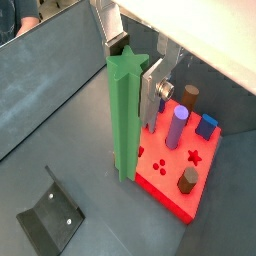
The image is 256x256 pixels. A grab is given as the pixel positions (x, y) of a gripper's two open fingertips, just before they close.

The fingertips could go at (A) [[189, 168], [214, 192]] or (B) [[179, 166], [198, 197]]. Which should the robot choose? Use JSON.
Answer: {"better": "B", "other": "slips"}

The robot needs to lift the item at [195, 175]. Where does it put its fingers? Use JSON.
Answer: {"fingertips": [[177, 172], [196, 192]]}

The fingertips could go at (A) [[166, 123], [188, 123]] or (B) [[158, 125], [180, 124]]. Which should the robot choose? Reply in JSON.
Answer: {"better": "A", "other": "finger_hits_object"}

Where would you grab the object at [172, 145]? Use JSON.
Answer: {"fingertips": [[167, 117], [188, 128]]}

